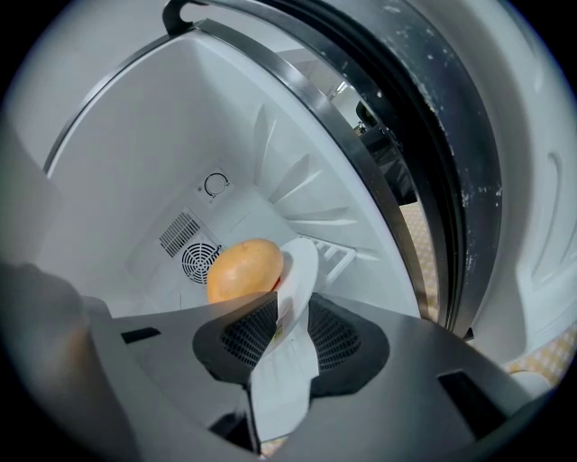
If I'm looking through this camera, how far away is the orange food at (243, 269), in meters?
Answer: 0.131 meters
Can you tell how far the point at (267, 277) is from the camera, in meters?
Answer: 0.133 meters
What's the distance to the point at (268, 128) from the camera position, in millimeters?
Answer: 82 millimeters
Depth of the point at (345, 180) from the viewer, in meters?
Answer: 0.073 meters
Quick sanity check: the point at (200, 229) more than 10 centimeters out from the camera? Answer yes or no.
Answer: Yes
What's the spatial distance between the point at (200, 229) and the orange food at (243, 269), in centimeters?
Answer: 16.4 centimeters
